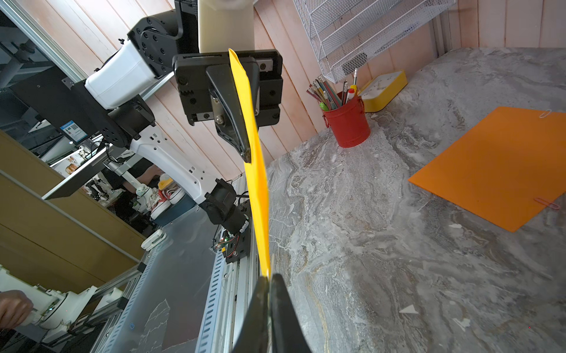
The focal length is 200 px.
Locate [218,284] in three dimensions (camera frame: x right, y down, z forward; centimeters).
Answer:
(-12.7, 24.7, 47.2)

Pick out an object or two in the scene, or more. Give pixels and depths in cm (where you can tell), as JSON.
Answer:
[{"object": "silvery paperclip", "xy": [544, 113]}, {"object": "pink paperclip", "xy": [548, 204]}, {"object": "orange document", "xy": [490, 171], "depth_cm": 30.5}, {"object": "yellow box", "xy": [382, 90], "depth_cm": 58.0}]

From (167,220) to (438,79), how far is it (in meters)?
1.096

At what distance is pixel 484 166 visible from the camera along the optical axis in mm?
314

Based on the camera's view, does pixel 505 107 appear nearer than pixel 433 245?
No

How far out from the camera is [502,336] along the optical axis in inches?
7.75

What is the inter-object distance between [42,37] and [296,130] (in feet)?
2.724

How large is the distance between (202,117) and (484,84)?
1.952 feet

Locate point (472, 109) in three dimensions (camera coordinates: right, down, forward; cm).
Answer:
(41.0, -12.3, 40.2)

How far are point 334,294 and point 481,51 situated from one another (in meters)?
0.679

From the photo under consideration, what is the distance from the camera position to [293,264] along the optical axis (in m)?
0.393

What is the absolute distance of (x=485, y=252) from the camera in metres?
0.245

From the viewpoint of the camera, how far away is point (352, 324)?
272 mm

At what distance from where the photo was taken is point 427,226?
302mm

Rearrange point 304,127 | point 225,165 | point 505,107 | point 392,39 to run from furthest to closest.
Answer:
point 225,165, point 304,127, point 392,39, point 505,107

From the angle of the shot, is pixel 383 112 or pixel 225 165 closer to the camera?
pixel 383 112

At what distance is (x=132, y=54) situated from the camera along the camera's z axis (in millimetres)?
285

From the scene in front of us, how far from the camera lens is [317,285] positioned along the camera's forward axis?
1.104 ft
